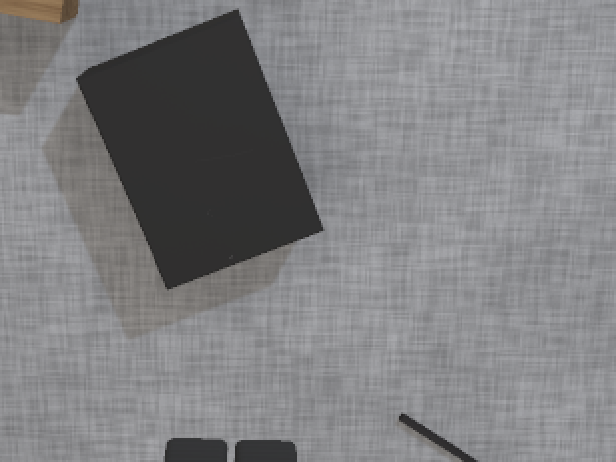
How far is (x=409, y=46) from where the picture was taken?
300 millimetres

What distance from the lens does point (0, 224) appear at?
1.000 feet

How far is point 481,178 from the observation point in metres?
0.317

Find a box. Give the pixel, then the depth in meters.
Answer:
[200, 150], 0.276 meters

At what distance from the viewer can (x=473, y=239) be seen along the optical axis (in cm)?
32.4

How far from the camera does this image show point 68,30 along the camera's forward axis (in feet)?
0.939
